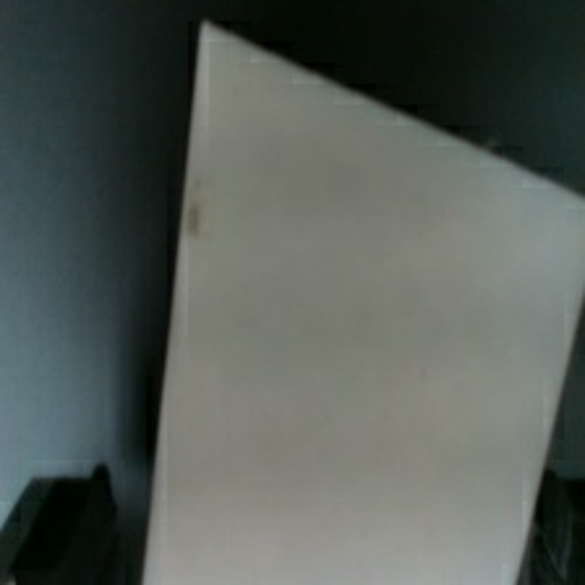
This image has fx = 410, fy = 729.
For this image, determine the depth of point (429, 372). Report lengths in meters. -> 0.065
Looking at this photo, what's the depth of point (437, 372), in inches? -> 2.6
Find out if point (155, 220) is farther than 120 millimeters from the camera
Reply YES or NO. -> NO.
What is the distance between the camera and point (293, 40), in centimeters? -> 8.5
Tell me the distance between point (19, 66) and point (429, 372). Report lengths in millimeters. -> 86
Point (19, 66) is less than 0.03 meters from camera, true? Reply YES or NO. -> NO.
